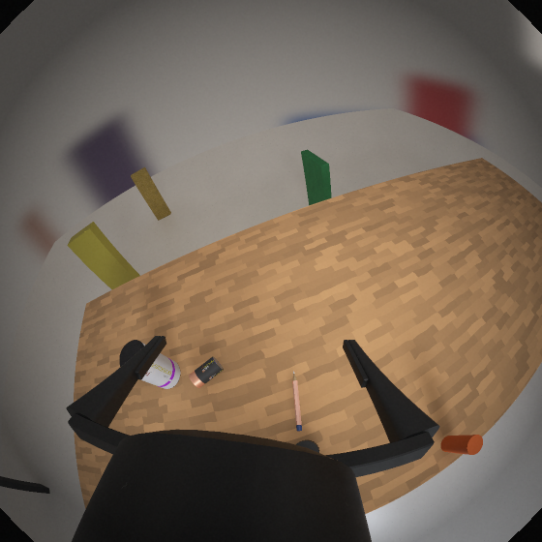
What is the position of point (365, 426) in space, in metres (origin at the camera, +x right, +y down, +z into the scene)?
(0.152, 0.251, 0.278)

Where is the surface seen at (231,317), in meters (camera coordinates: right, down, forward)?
(-0.084, 0.100, 0.467)

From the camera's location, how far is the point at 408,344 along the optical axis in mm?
343

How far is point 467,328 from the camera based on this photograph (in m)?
0.32

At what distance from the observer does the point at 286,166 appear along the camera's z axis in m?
2.52

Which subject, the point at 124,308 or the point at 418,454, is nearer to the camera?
the point at 418,454

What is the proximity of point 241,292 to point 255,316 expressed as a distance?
0.07 metres

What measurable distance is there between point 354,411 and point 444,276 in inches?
13.89

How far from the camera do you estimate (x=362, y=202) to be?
60.9cm

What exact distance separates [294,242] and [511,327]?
58.5 cm

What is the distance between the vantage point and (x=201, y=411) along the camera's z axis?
0.35 meters

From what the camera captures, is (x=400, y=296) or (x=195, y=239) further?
(x=195, y=239)

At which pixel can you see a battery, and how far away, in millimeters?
(205,372), 368 millimeters

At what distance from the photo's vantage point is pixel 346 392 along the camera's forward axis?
0.32m

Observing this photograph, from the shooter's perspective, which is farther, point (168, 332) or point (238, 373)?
point (168, 332)

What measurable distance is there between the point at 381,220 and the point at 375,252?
125 millimetres

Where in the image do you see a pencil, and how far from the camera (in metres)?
[296, 403], 0.325 metres

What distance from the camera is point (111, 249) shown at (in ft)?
3.88

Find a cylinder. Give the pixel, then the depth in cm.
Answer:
[453, 440], 18.6 cm

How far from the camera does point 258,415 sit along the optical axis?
0.33 meters

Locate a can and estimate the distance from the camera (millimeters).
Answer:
[159, 371], 342 millimeters
